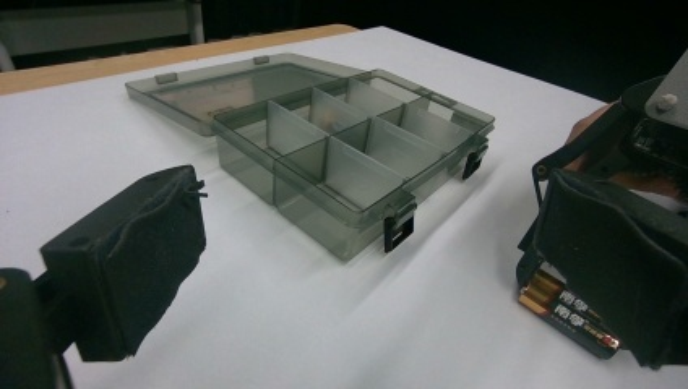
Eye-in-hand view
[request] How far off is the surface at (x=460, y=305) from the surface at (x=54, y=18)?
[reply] 196.5cm
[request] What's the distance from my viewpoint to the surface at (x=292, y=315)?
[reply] 17.8cm
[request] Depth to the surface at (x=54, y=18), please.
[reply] 146.1cm
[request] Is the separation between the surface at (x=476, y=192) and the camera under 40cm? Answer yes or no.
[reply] yes
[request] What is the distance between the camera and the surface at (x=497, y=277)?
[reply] 22.0cm
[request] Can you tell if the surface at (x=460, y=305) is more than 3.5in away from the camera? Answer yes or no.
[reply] yes
